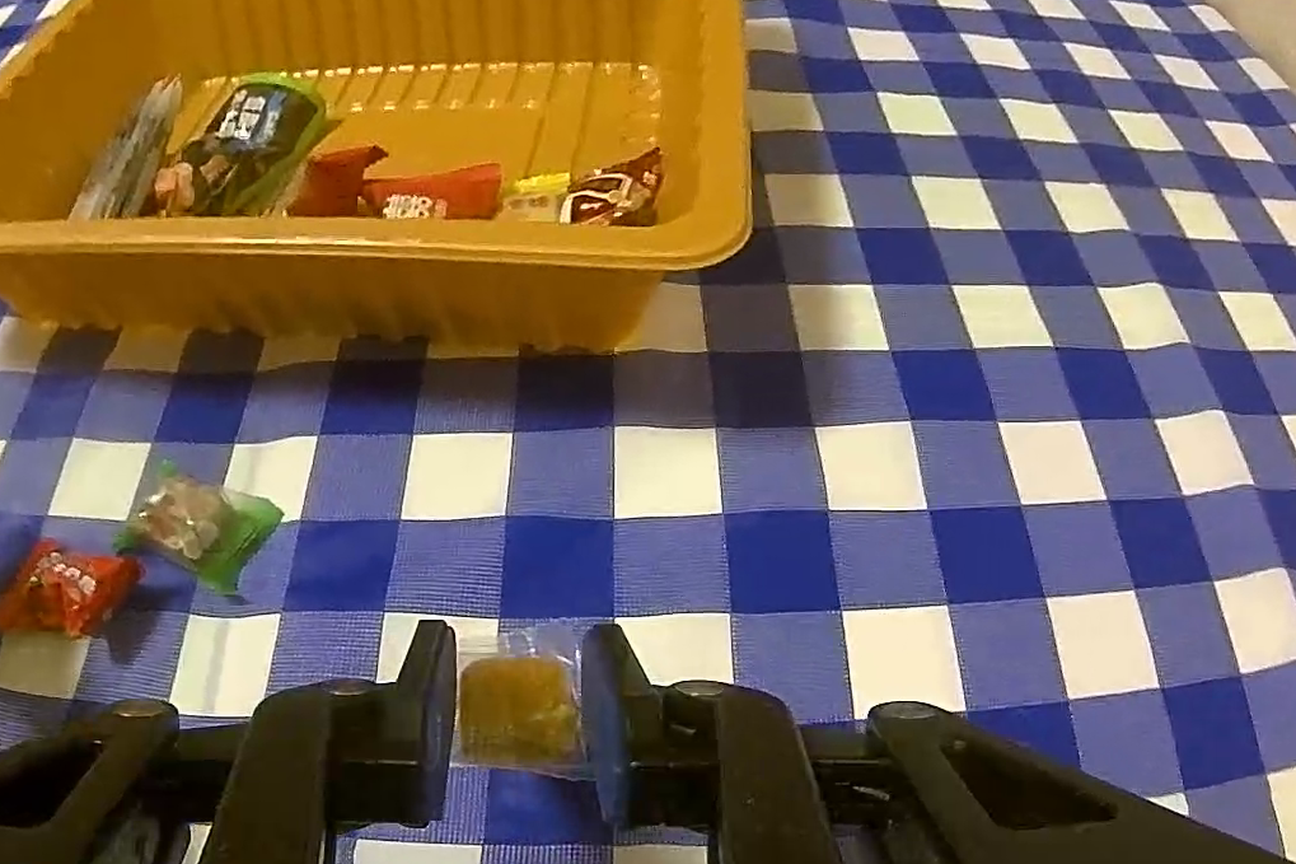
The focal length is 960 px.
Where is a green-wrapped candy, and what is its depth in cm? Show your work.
Location: (201, 521)
Opposite edges: (183, 567), (218, 486)
Span in the image = sqrt((218 - 183)**2 + (567 - 486)**2) = 88 px
Physical span ~ 2.3 cm
Distance = focal length * physical span / span in the image = 960 * 2.3 / 88 = 25.1 cm
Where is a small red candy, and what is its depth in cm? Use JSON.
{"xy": [62, 584], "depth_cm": 22.4}
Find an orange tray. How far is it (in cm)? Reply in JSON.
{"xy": [393, 314], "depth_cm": 26.9}
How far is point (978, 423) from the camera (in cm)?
24.7
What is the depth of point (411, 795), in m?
0.088
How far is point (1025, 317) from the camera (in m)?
0.270
